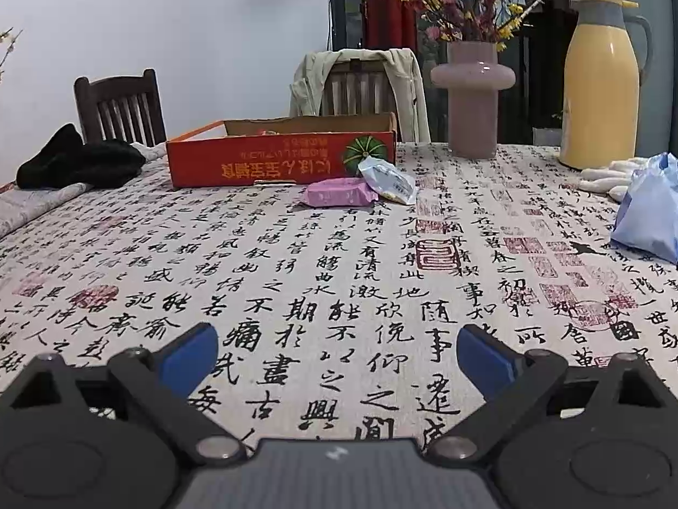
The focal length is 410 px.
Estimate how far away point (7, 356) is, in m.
0.20
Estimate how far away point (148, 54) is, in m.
1.29
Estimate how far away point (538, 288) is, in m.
0.27
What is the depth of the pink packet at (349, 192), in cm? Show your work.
True size ≈ 7.9 cm
Opposite edges: (303, 193), (375, 192)
Size in the image = √((375 − 303)² + (193 − 192)²) = 72 px
Distance = focal length × true size ÷ size in the image = 410 × 7.9 ÷ 72 = 45.0 cm
